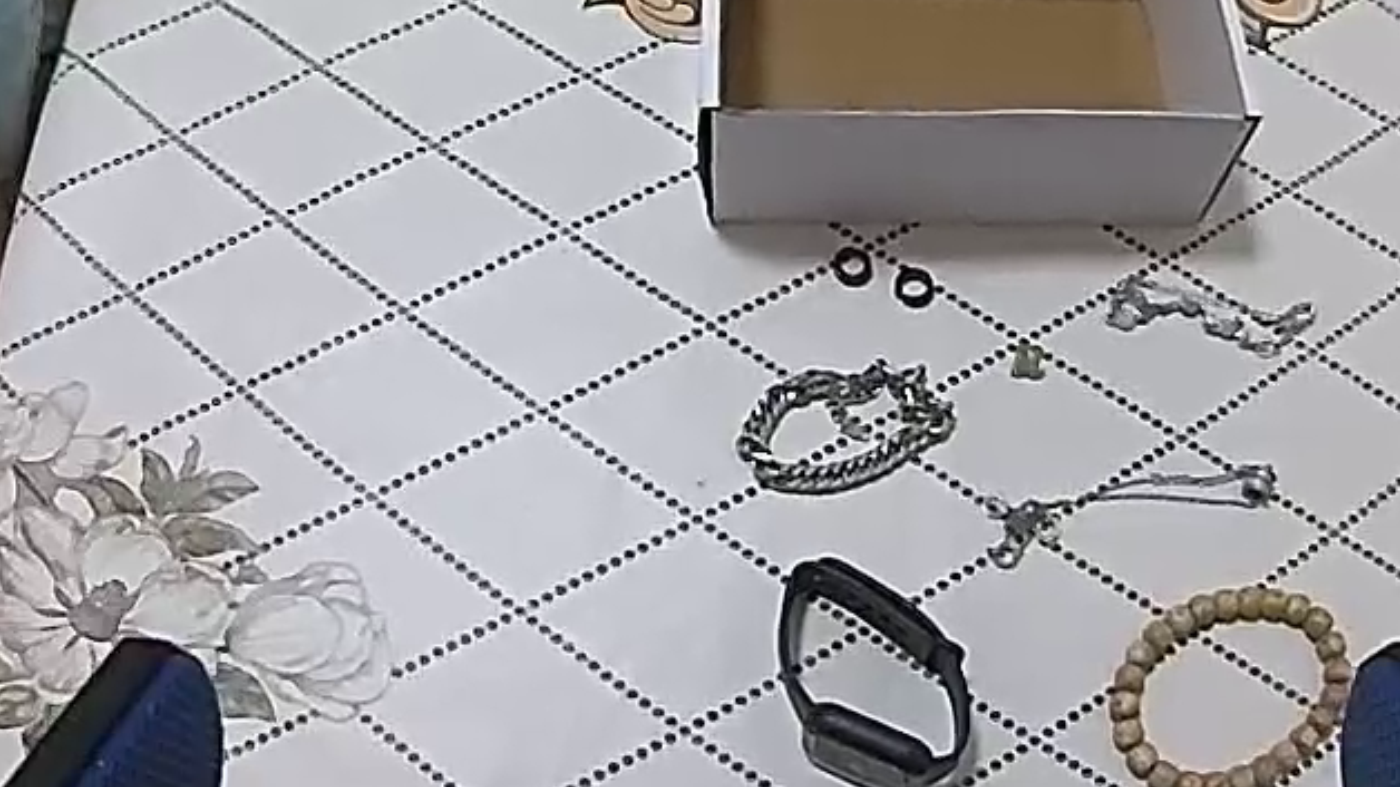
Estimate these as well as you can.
the cardboard box distance to camera:
52.2 cm
distance between the cardboard box at 930,39 and the black wristwatch at 854,743:
26.6 cm
the black wristwatch grip opening:
6.9 cm
